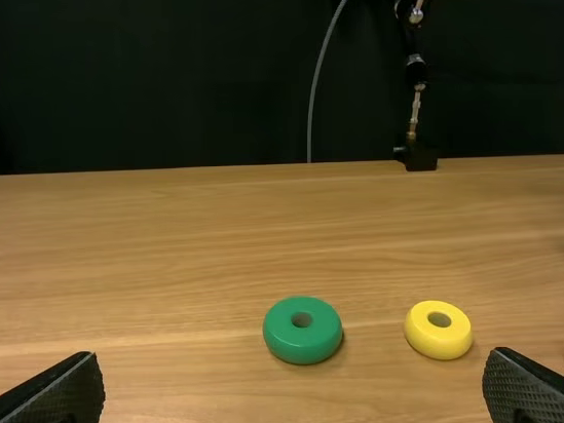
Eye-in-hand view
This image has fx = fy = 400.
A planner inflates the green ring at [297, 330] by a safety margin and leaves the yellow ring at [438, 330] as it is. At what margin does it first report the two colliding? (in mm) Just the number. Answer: 47
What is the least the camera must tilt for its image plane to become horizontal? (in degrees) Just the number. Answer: 62
